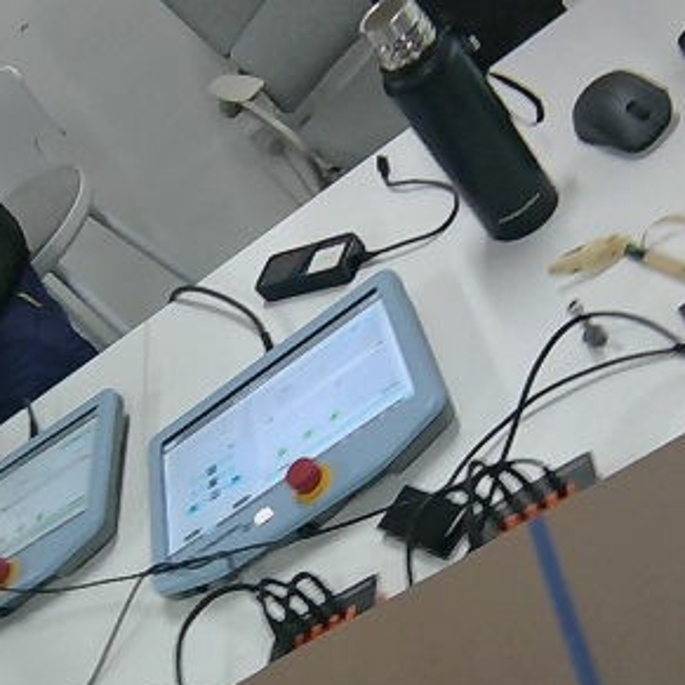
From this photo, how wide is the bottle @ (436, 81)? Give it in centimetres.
Around 6.6 cm.

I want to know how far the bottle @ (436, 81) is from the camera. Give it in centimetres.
Around 85.0 cm.

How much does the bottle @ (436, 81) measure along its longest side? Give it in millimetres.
Around 231 mm.

